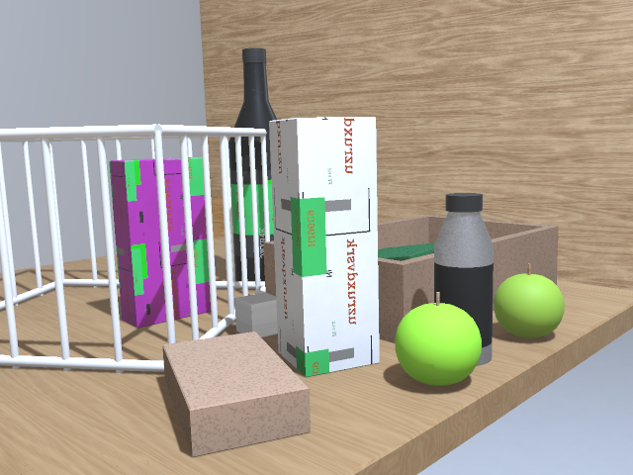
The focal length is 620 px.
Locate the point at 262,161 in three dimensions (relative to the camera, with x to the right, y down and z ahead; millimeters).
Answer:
(-66, -92, 761)

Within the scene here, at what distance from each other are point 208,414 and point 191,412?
0.010 meters

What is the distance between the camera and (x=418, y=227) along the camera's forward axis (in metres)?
0.864

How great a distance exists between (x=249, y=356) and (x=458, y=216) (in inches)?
7.81

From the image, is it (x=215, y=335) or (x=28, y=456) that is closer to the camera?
(x=28, y=456)

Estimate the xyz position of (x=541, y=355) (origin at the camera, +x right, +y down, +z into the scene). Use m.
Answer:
(0.192, 0.101, 0.523)

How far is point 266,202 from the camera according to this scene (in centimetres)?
76.9

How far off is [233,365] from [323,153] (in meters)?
0.170

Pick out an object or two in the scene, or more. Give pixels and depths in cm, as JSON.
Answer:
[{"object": "bottle", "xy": [466, 264], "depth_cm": 49.1}, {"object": "box", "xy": [325, 241], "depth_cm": 48.5}, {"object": "block", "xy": [256, 314], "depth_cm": 59.2}]

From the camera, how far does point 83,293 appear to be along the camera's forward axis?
2.640 feet

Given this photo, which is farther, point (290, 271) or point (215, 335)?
point (215, 335)

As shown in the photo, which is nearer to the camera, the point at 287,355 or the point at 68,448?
the point at 68,448

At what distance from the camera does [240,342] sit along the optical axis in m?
0.489

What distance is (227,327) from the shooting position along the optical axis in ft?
2.092

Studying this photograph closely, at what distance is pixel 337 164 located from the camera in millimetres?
480

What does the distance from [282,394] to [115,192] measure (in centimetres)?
34.6

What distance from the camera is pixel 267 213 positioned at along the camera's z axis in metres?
0.771

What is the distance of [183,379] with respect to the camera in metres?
0.418
